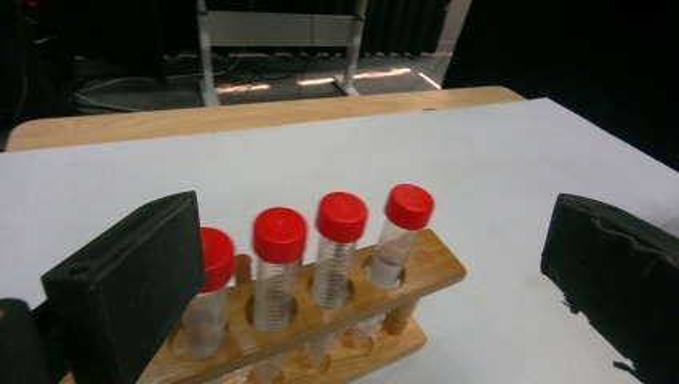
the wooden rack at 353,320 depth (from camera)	16.2 cm
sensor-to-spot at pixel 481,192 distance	39.1 cm
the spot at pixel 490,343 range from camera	25.1 cm
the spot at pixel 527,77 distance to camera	133.8 cm
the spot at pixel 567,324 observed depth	27.4 cm
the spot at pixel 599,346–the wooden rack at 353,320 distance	22.4 cm
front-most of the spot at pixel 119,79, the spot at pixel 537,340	the spot at pixel 537,340
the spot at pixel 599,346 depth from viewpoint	26.2 cm
